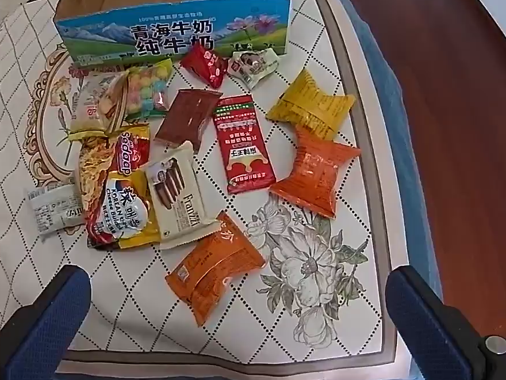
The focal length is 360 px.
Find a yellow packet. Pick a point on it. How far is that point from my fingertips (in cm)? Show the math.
Where the fingertips would meet: at (232, 257), depth ≈ 12.9 cm
Yellow packet: at (313, 103), depth ≈ 36.3 cm
Ahead = object depth - fingertip depth = 36.3 - 12.9 = 23.4 cm
Right of the fingertips ≈ 8.6 cm
Down from the fingertips ≈ -9.5 cm
Total distance = sqrt(ahead^2 + right^2 + down^2) = sqrt(23.4^2 + 8.6^2 + (-9.5)^2) = 26.7 cm
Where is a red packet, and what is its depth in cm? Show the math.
Location: (244, 144)
Edges: (219, 148), (263, 139)
Size in pixels = sqrt((263 - 219)^2 + (148 - 139)^2) = 45 px
Real size ≈ 4.8 cm
Distance from the camera = focal length * real size / size in pixels = 360 * 4.8 / 45 = 38.4 cm
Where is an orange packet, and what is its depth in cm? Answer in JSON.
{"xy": [215, 268], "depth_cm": 30.3}
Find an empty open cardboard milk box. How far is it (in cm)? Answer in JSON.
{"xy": [177, 11], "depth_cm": 36.0}
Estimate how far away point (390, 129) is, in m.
0.376
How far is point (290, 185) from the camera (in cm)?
33.7
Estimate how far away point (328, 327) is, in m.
0.300
